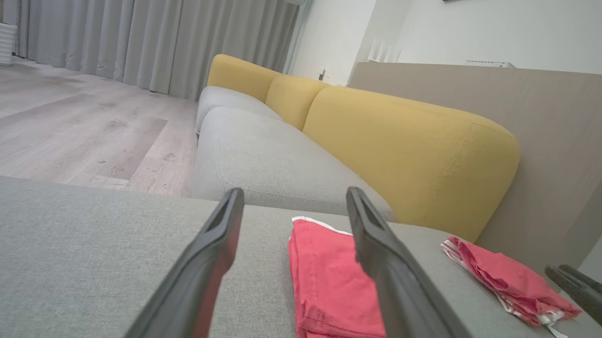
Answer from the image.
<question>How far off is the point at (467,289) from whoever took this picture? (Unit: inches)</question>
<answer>approximately 15.3 inches</answer>
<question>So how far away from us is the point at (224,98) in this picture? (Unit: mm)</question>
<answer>approximately 1839 millimetres</answer>
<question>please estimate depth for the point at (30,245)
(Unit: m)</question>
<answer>approximately 0.218 metres</answer>
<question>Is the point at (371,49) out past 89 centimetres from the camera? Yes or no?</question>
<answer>yes</answer>
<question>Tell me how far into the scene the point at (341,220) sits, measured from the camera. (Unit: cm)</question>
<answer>approximately 50.9 centimetres</answer>
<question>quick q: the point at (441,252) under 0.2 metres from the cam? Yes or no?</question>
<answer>no</answer>
